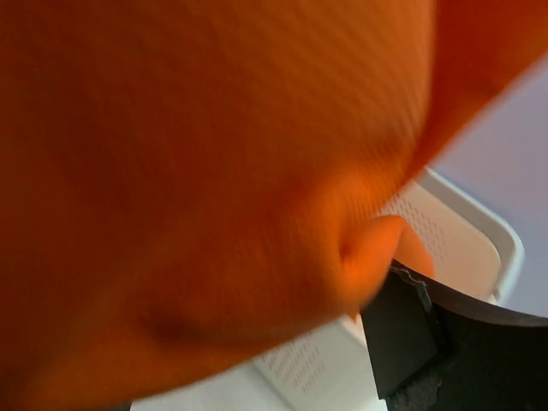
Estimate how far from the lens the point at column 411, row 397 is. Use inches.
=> About 3.5 in.
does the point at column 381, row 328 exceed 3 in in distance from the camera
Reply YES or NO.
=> YES.
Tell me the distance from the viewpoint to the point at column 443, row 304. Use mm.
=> About 81 mm.
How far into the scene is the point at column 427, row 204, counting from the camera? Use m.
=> About 0.419 m.
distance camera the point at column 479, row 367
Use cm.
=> About 6.1 cm.
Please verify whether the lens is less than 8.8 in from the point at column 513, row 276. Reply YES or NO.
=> NO.
